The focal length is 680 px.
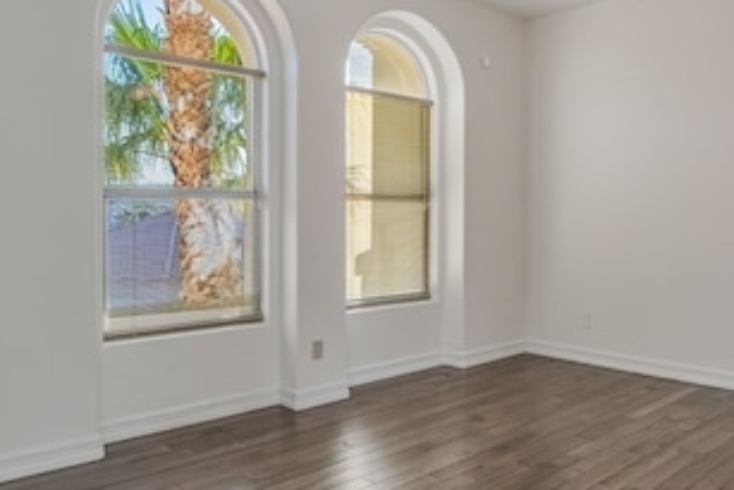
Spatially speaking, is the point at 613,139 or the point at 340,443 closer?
the point at 340,443

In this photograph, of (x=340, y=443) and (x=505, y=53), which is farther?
(x=505, y=53)

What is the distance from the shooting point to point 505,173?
5.39 metres

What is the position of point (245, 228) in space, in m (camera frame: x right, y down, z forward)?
(-0.70, -0.11, 4.37)

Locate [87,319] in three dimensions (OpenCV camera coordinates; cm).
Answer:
(-128, 34, 359)

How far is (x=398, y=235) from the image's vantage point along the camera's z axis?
517cm

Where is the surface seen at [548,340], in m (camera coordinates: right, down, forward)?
(1.50, 0.78, 5.38)

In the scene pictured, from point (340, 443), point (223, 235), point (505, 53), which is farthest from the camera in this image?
point (505, 53)

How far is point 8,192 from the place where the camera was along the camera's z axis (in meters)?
3.38

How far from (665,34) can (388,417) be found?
126 inches

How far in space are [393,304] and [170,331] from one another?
158 cm

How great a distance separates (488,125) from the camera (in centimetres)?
526

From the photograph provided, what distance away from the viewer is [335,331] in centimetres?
445

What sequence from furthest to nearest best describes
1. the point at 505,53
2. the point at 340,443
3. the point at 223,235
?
the point at 505,53 > the point at 223,235 > the point at 340,443

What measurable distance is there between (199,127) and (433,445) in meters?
2.23

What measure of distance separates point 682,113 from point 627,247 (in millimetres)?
1054

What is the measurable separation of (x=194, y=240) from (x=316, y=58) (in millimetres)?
1304

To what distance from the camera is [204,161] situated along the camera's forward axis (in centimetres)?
418

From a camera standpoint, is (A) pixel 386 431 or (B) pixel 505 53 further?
(B) pixel 505 53

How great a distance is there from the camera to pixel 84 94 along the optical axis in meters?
3.56

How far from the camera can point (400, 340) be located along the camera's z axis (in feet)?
16.5

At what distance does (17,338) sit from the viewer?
3.42 meters

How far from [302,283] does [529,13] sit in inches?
112
